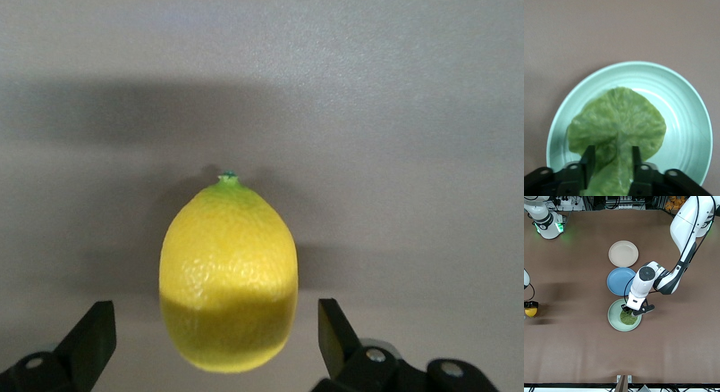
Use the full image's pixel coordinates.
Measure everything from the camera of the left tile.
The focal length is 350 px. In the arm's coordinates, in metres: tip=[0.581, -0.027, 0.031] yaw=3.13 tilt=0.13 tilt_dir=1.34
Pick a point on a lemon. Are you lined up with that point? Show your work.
Lemon: at (230, 276)
Spot straight below the gripper: (216, 304)
Gap right in the picture ~ 0.008 m
Gap up in the picture ~ 0.029 m
Picture right, in the arm's axes = (cos(yaw), sin(yaw)) = (cos(3.13), sin(3.13)) = (-1.000, 0.012)
Picture up, in the arm's axes = (-sin(yaw), cos(yaw)) = (-0.012, -1.000)
Move = gap right * picture right + gap up * picture up = 0.008 * (-1.000, 0.012) + 0.029 * (-0.012, -1.000) = (-0.008, -0.029) m
Target = tip + move = (0.581, -0.027) + (-0.008, -0.029) = (0.573, -0.056) m
Length of the move = sqrt((-0.008)**2 + (-0.029)**2) = 0.030 m
Lined up (within 0.02 m)? 0.030 >= 0.02, so no
